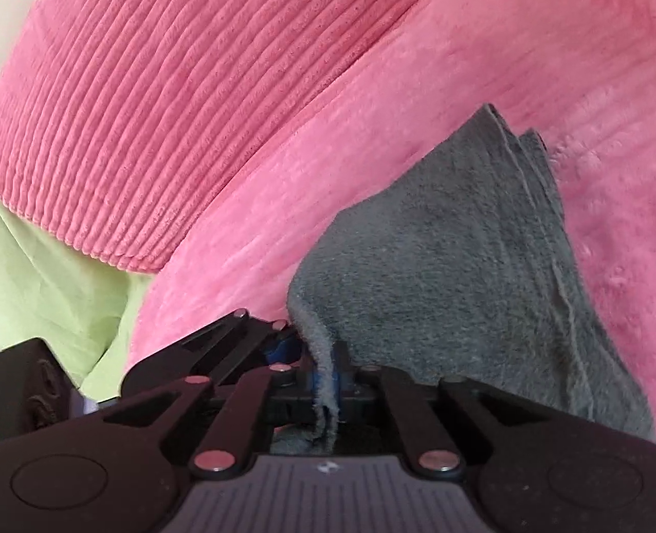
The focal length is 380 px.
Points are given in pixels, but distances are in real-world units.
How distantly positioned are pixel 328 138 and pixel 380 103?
2.40 inches

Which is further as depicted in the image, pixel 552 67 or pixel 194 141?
pixel 194 141

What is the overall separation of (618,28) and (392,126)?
183mm

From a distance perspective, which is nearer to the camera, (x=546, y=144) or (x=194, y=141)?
(x=546, y=144)

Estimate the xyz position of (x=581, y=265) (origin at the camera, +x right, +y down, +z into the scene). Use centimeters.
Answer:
(9.3, 0.0, 11.9)

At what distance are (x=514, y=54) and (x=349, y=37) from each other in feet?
0.722

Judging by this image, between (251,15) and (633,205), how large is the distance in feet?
1.282

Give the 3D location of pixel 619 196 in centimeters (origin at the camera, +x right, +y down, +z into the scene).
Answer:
(11.5, -2.7, 11.6)

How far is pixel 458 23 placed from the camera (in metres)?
0.279

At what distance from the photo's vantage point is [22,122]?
14.89 inches

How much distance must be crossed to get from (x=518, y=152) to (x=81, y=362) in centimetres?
98.3

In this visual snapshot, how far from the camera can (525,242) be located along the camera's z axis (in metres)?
0.128

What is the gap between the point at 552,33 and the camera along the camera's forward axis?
0.185 m

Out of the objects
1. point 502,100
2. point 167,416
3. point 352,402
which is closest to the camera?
point 167,416

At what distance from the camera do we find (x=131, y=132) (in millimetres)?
410

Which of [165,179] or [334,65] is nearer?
[334,65]

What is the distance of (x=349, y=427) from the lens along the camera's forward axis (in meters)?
0.096

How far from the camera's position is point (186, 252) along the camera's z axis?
0.491 metres

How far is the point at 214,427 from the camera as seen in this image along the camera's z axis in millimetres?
66

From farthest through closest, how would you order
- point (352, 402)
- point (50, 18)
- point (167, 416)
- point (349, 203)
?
point (50, 18) → point (349, 203) → point (352, 402) → point (167, 416)

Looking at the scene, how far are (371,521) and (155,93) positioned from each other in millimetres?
462

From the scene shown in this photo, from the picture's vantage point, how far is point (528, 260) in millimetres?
125

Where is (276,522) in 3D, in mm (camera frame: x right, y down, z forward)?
(-7, 34, 42)
